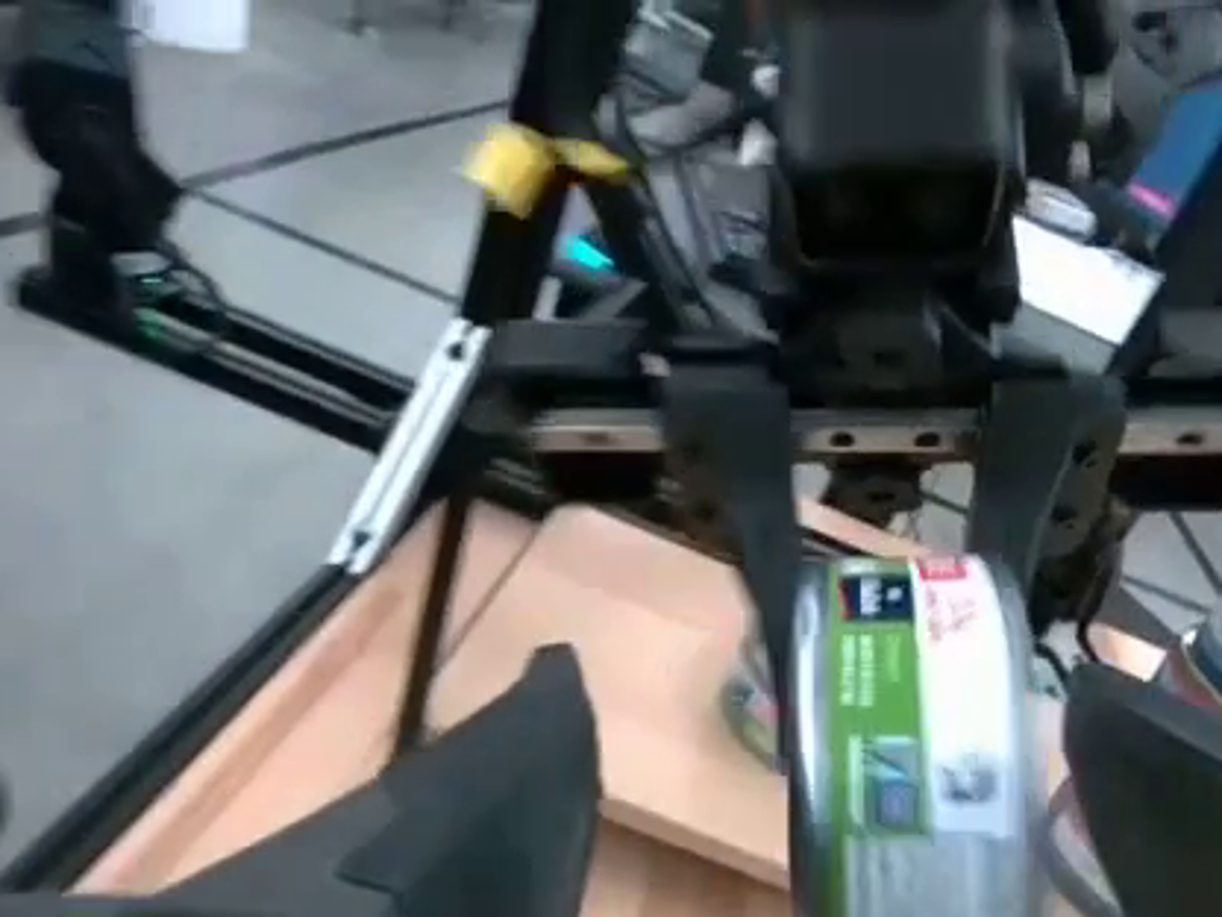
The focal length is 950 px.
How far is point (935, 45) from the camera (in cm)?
17.6
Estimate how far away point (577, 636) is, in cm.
45.5
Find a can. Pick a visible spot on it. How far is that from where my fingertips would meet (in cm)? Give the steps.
Where the fingertips would meet: pixel (849, 704), depth ≈ 10.9 cm
Can: pixel (915, 762), depth ≈ 12.2 cm
Forward = object depth − fingertip depth = 12.2 − 10.9 = 1.3 cm
Right of the fingertips ≈ 1.0 cm
Down from the fingertips ≈ 1.0 cm
Straight-line distance = √(forward² + right² + down²) = √(1.3² + 1.0² + 1.0²) = 1.9 cm
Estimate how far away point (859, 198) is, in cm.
19.0
